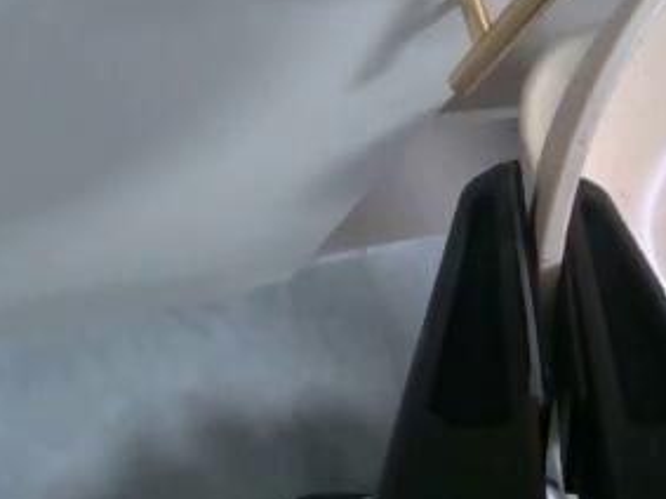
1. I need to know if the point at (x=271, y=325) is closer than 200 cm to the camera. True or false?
true
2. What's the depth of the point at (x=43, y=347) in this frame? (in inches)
30.5 in
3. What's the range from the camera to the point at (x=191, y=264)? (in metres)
0.593 m
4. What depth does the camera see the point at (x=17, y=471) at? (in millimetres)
752 mm
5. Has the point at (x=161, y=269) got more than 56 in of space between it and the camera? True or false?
false
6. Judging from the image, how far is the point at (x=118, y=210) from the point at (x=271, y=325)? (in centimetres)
43.1 cm
